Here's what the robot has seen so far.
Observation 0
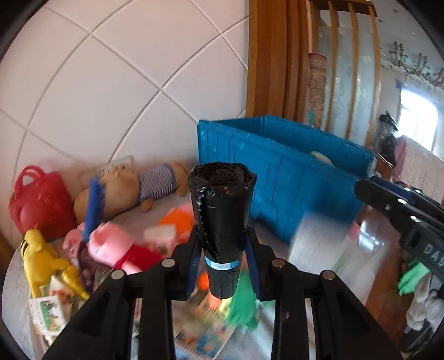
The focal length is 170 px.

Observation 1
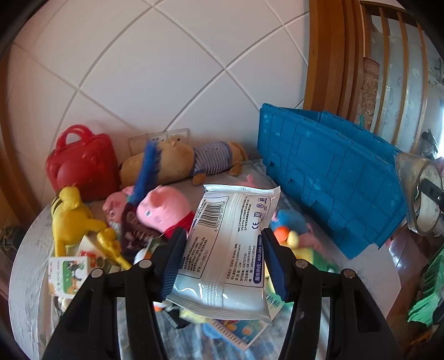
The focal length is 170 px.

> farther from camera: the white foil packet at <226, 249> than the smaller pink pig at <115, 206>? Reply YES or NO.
NO
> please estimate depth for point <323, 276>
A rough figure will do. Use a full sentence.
Point <323, 276> is at a depth of 6 centimetres.
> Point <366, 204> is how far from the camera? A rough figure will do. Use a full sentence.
The picture puts point <366, 204> at a depth of 27 centimetres.
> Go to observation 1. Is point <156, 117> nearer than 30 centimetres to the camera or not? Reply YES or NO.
NO
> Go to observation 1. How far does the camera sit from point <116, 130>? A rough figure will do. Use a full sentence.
The camera sees point <116, 130> at a depth of 55 centimetres.
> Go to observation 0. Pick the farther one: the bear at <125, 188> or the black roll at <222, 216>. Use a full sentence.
As for the bear at <125, 188> and the black roll at <222, 216>, the farther away is the bear.
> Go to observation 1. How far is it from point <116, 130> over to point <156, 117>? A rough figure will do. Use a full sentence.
Going straight from point <116, 130> to point <156, 117> covers 17 centimetres.
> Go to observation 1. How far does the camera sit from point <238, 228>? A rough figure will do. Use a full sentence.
The distance between the camera and point <238, 228> comes out to 12 centimetres.
